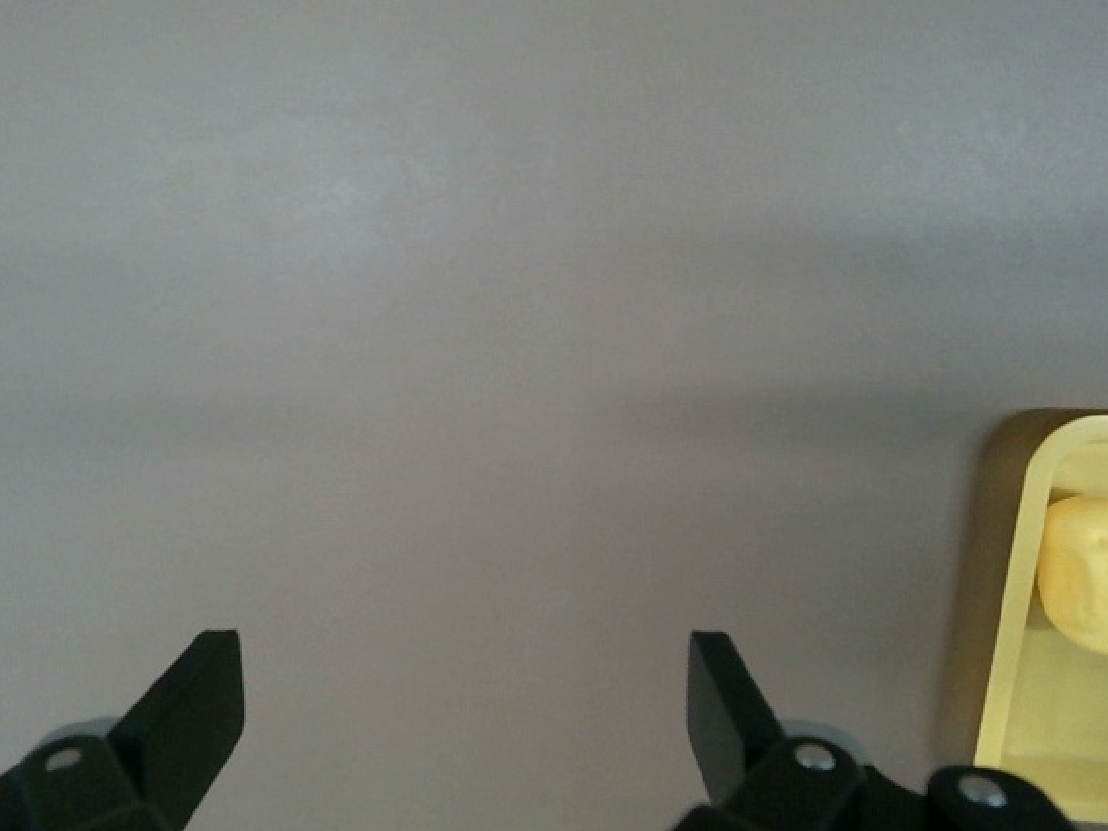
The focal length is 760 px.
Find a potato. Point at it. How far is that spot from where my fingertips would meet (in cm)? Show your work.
Where the fingertips would meet: at (466, 682), depth ≈ 16.4 cm
Potato: at (1089, 573), depth ≈ 40.2 cm
Ahead = object depth − fingertip depth = 40.2 − 16.4 = 23.8 cm
Right of the fingertips ≈ 31.9 cm
Down from the fingertips ≈ 3.3 cm
Distance = √(ahead² + right² + down²) = √(23.8² + 31.9² + 3.3²) = 39.9 cm
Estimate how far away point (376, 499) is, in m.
0.477
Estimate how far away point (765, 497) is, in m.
0.451
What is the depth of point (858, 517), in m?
0.447
